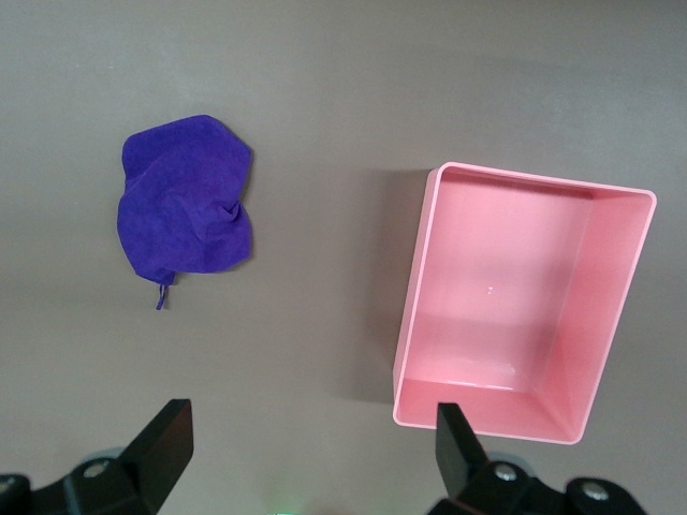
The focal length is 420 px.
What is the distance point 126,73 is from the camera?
50.8cm

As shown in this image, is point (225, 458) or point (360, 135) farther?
point (225, 458)

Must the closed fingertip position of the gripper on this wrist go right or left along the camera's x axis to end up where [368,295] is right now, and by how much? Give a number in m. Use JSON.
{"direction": "right", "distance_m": 0.042}

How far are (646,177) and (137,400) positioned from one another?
30.52 inches

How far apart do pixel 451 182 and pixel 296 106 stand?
8.59 inches

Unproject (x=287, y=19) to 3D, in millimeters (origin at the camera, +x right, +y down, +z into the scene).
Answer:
(-70, -286, 492)

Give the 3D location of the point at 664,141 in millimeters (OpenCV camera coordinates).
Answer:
(405, -150, 523)

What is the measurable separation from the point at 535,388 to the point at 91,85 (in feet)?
2.377

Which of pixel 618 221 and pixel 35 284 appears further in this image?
pixel 35 284

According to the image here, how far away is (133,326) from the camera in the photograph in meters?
0.589

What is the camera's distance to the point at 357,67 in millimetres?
504

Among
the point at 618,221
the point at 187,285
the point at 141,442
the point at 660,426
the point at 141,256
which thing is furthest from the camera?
the point at 660,426

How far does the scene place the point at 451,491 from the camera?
12.5 cm

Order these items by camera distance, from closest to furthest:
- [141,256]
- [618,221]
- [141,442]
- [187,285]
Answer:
[141,442] → [618,221] → [141,256] → [187,285]

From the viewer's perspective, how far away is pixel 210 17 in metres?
0.493

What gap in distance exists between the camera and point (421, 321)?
0.581m

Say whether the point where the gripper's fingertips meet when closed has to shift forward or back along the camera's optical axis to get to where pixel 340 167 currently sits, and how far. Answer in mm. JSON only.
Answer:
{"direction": "forward", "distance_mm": 370}

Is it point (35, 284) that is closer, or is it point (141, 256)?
point (141, 256)

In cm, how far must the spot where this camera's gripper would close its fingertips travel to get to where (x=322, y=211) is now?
40.3

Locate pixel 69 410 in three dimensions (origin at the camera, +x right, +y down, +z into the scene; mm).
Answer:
(-419, 229, 622)

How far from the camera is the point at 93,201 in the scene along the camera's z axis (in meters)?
0.546

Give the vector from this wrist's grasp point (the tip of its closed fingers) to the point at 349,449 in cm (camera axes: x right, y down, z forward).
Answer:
(1.6, 23.2, 47.2)

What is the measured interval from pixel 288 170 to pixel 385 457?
45.5 centimetres

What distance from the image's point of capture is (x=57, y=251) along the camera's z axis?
22.16 inches

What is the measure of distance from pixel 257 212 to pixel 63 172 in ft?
0.843

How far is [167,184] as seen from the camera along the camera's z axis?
1.700ft

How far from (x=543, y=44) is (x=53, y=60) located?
1.963 ft
